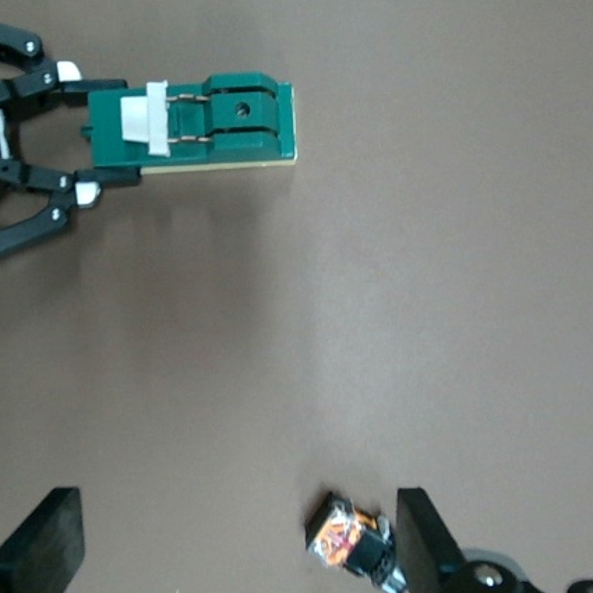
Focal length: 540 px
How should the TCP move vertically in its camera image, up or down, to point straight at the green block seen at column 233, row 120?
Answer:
up
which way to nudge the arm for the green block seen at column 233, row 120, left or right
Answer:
left
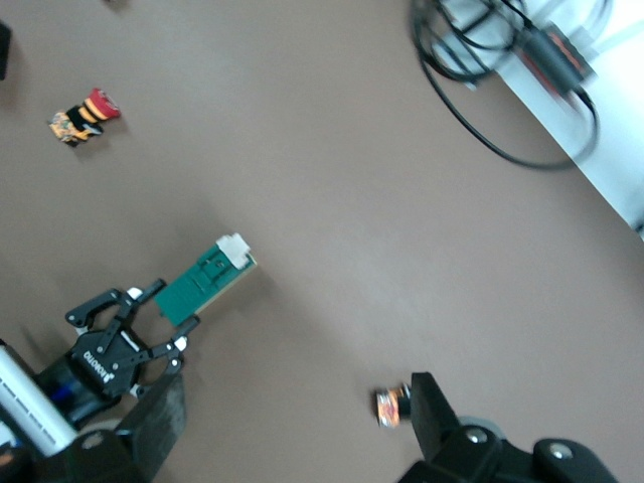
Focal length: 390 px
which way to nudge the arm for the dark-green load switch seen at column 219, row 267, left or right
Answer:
left
